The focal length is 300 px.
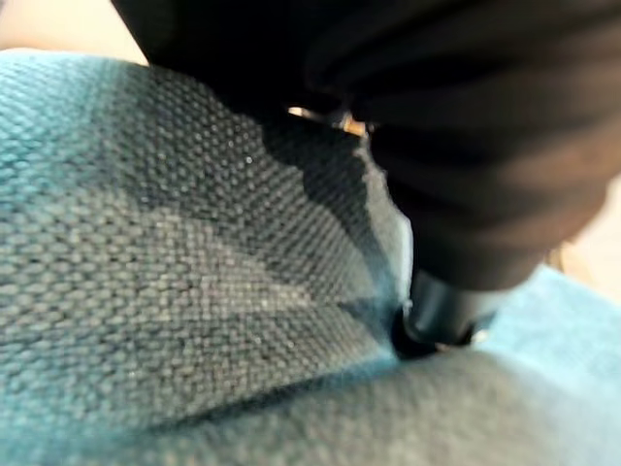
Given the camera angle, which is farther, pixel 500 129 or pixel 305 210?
pixel 305 210

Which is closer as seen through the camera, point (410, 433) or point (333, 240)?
point (410, 433)

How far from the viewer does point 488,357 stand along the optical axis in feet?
0.274

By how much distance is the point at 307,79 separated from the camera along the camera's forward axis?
7.0 cm

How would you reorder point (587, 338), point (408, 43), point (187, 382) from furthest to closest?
point (587, 338) > point (187, 382) > point (408, 43)

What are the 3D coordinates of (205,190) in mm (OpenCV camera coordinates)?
(-30, -16, 82)

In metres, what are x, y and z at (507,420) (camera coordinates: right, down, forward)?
(0.045, 0.040, 0.071)

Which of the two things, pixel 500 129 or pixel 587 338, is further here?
pixel 587 338

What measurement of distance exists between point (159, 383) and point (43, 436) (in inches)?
0.88

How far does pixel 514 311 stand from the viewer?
0.343 feet

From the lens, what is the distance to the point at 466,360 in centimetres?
8.0

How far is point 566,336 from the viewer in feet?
0.356

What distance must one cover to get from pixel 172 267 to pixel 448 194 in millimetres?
65

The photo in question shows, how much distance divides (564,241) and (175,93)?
3.96 inches

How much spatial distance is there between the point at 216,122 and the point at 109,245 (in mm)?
42

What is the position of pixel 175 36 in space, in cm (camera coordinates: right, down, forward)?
(-3.3, -5.0, 7.1)

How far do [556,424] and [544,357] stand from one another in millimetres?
24

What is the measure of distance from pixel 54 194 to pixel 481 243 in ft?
0.309

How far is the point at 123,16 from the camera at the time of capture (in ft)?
0.213

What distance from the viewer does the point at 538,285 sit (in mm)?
118

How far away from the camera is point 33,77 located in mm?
76

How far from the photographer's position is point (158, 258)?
74 millimetres

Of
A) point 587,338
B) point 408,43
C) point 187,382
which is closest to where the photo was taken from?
point 408,43
